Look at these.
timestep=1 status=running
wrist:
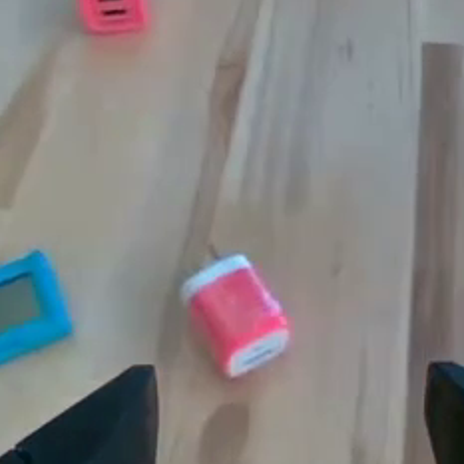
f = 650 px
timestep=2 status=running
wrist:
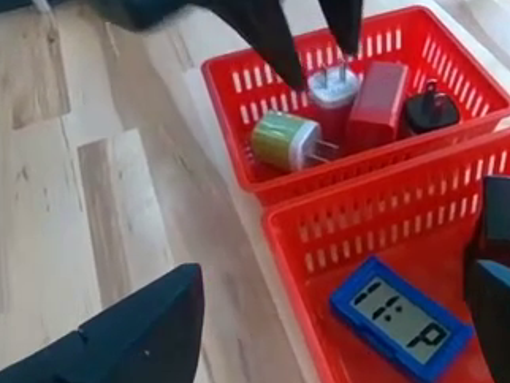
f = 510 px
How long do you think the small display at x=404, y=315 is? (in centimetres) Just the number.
6.2
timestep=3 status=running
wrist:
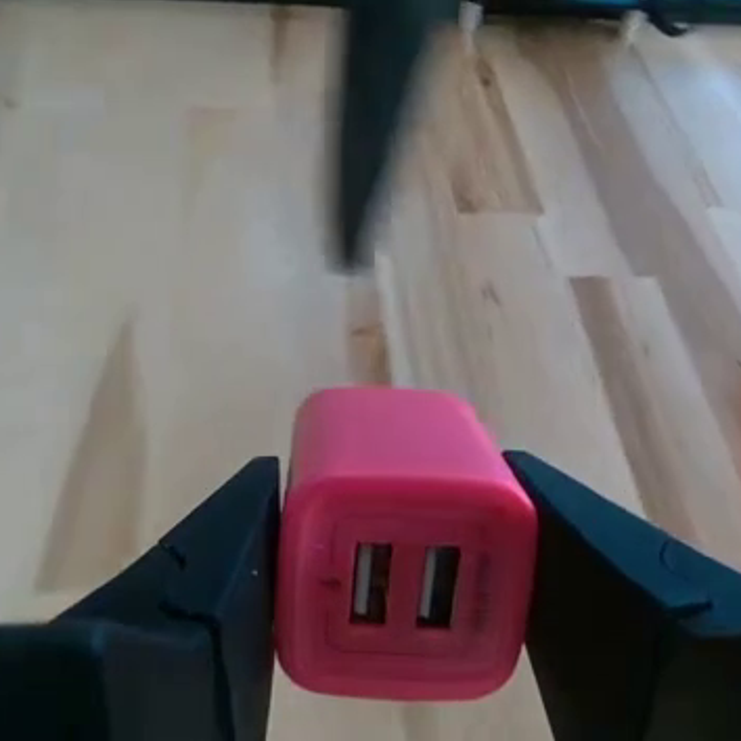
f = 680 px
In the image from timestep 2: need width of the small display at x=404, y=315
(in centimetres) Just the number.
3.6
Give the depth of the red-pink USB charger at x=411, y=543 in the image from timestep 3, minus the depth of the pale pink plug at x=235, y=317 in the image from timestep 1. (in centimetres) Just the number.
-15.1
